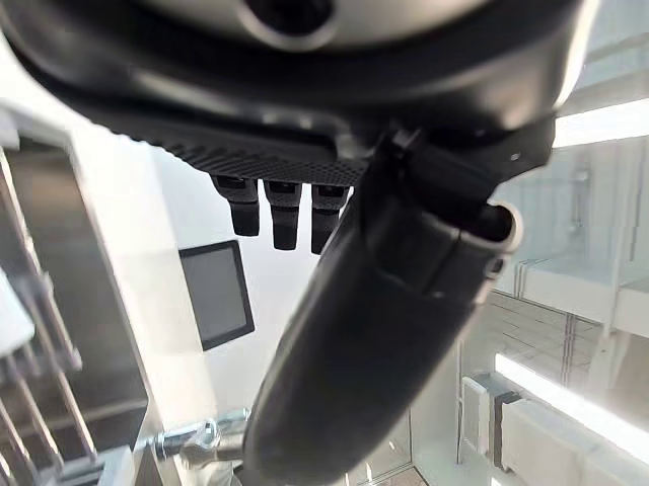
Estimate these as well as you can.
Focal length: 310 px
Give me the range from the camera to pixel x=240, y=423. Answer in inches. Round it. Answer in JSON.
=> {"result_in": 20}
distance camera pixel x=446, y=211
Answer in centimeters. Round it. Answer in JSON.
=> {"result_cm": 6}
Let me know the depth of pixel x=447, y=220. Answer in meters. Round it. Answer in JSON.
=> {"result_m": 0.06}
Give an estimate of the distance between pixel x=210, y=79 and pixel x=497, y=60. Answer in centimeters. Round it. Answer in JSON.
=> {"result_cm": 4}
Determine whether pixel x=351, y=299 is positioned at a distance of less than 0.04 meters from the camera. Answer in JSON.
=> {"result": false}
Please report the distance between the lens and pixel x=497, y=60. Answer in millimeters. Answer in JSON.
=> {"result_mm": 41}
